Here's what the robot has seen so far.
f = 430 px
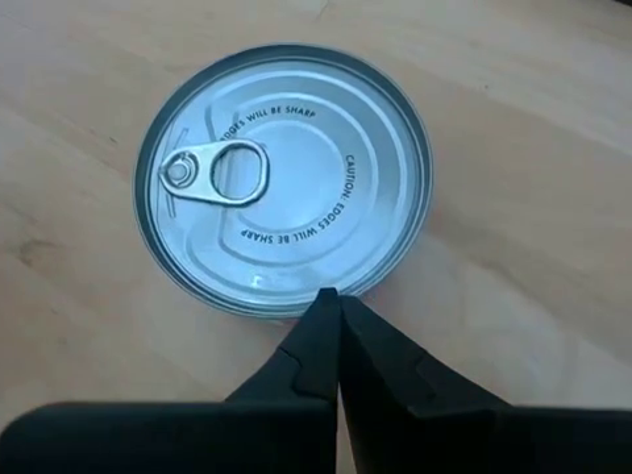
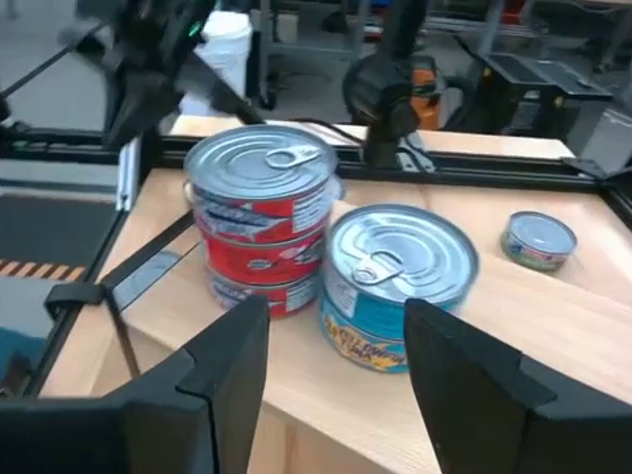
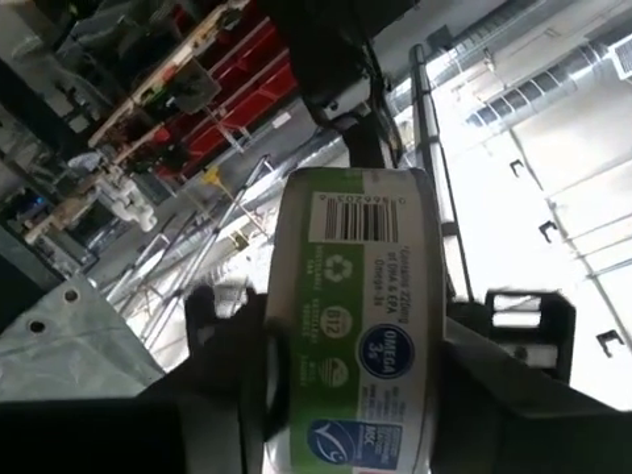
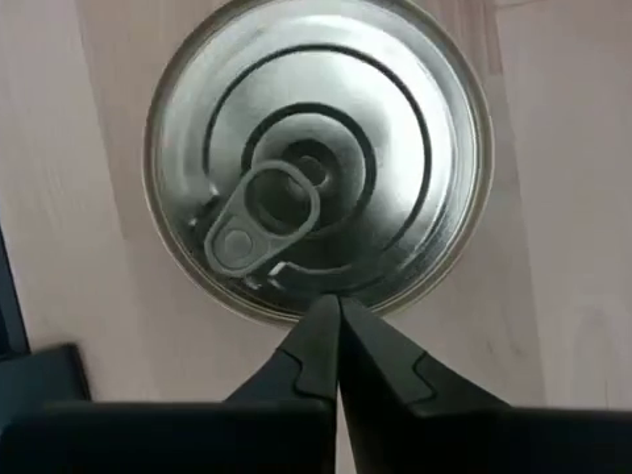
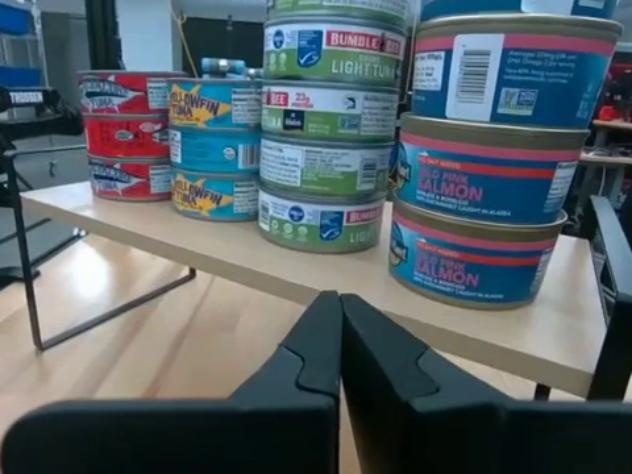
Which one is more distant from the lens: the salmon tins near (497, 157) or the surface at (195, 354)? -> The surface at (195, 354)
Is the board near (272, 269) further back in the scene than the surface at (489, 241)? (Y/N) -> Y
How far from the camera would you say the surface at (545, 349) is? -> 0.176 m
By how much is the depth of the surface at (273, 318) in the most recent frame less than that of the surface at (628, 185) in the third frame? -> 2.276 m
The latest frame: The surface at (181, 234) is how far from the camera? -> 0.269 m
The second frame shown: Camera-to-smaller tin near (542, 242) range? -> 0.541 m
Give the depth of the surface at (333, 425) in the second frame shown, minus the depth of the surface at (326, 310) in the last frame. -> 0.131 m
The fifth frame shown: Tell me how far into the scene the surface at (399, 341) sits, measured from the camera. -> 0.079 m
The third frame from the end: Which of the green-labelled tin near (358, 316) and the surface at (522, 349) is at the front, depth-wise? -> The green-labelled tin near (358, 316)
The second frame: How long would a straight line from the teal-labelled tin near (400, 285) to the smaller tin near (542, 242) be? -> 0.398 m
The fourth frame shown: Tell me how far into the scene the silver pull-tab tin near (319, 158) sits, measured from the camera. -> 0.138 m
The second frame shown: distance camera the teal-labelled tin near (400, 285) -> 0.223 m
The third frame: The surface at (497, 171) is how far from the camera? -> 3.408 m
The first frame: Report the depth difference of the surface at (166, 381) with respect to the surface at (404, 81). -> -0.022 m
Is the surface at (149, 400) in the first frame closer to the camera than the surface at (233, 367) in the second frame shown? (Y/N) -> N
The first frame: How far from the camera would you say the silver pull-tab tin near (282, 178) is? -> 0.121 m
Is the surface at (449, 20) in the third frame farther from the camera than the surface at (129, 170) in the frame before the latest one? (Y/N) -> Y
